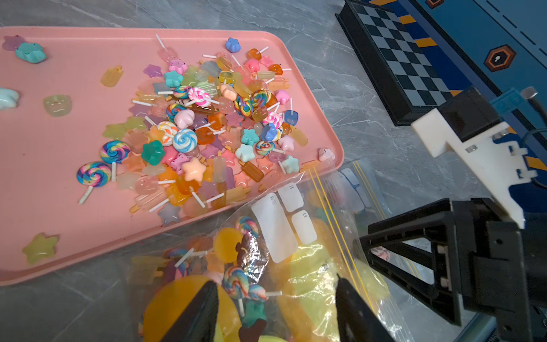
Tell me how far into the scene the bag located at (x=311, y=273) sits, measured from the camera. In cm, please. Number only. 19.9
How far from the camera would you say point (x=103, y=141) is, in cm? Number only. 23.8
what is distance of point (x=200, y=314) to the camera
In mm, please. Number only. 74
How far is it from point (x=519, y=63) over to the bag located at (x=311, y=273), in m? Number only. 0.555
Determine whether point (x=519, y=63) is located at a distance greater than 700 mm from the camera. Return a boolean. false
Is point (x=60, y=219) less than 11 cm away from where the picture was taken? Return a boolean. false
